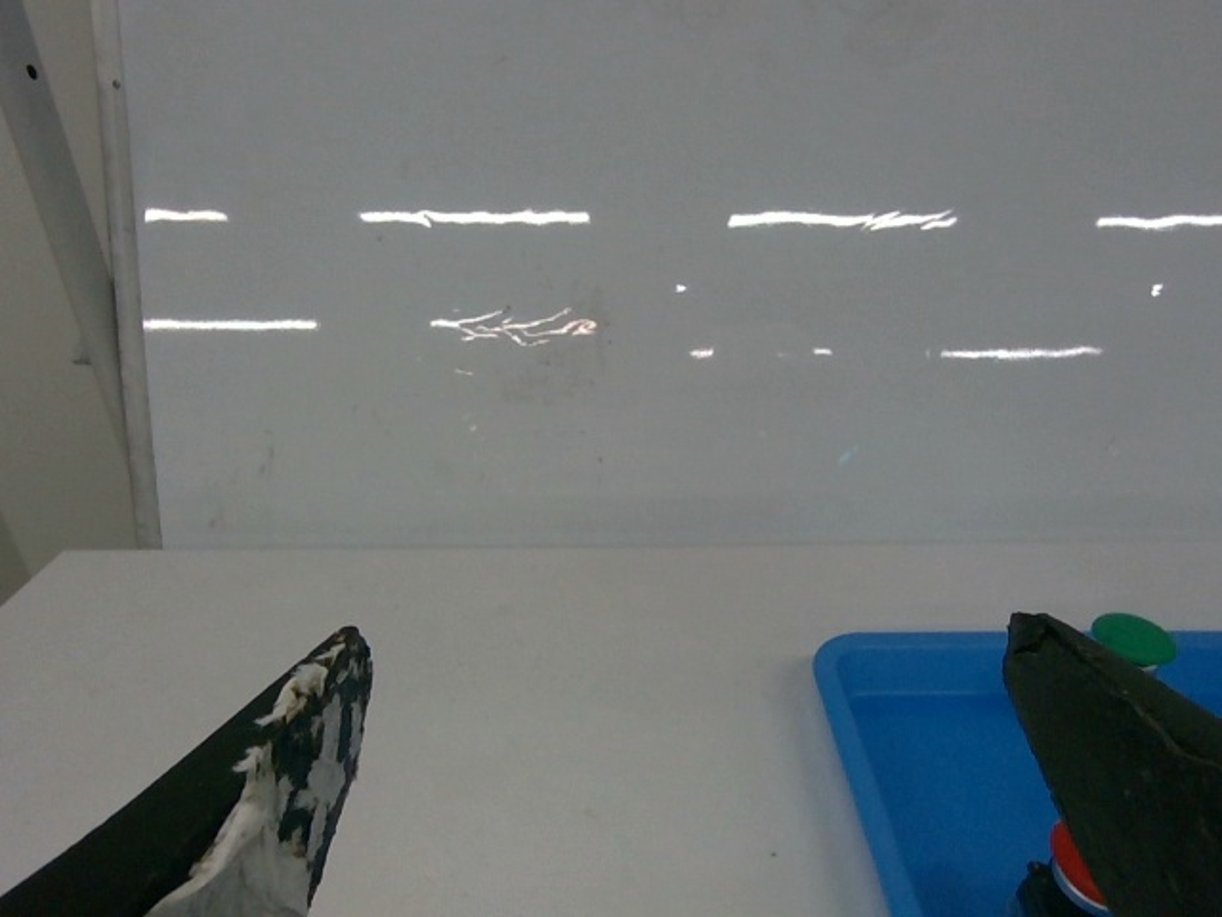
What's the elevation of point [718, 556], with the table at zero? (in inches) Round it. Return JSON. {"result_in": 0}
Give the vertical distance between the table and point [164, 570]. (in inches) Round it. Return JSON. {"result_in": 0}
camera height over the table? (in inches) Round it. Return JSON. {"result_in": 14}
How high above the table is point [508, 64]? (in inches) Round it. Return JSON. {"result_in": 13}
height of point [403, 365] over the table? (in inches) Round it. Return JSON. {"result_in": 5}
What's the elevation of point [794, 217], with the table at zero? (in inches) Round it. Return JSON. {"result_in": 9}
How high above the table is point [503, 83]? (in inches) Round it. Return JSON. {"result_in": 13}
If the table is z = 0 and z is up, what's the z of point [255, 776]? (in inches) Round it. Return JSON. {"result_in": 11}
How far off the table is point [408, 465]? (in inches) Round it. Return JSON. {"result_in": 2}
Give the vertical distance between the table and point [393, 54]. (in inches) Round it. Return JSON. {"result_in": 14}
